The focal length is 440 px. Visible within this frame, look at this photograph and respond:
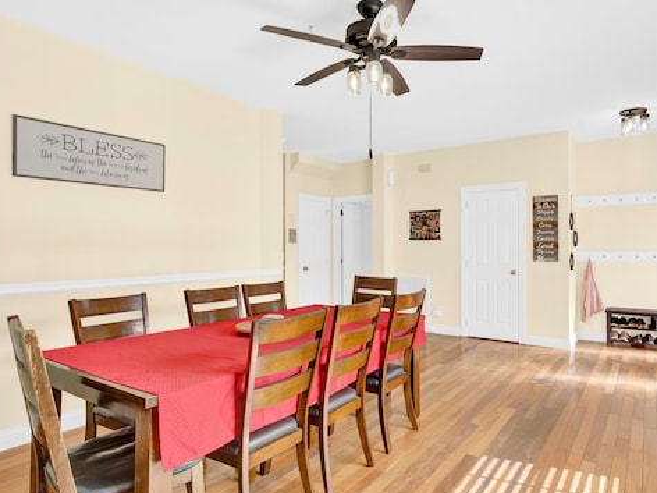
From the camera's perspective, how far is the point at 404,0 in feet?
6.72

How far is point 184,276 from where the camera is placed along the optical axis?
12.5ft

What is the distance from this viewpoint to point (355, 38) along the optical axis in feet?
8.17

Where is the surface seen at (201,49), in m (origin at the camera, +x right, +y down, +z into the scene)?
(-0.88, -1.38, 3.24)

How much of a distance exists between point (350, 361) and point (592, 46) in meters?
2.76

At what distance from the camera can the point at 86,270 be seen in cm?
322

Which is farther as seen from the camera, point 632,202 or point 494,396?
point 632,202

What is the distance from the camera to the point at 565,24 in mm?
2707

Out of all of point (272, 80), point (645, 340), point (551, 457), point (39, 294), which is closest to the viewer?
point (551, 457)

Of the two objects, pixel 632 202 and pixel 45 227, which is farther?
pixel 632 202

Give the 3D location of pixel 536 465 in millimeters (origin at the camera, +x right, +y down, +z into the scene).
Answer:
(1159, 1221, 2315)

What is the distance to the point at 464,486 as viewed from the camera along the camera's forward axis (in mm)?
2140

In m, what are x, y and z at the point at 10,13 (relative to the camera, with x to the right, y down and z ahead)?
(-1.88, -1.38, 2.86)

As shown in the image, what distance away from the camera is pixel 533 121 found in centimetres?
470

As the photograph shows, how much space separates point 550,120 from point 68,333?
15.8ft

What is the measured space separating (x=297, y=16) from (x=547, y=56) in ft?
6.01

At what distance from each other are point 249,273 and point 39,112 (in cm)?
205

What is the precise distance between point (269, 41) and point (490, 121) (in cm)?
273

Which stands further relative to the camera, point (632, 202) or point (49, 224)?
point (632, 202)

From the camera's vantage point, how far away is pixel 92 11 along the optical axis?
2.81 meters

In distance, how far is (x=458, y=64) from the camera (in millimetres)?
3330

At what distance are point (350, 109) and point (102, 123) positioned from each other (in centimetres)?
222

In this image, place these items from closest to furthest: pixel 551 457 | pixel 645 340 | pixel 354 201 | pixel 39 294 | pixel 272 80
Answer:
1. pixel 551 457
2. pixel 39 294
3. pixel 272 80
4. pixel 645 340
5. pixel 354 201
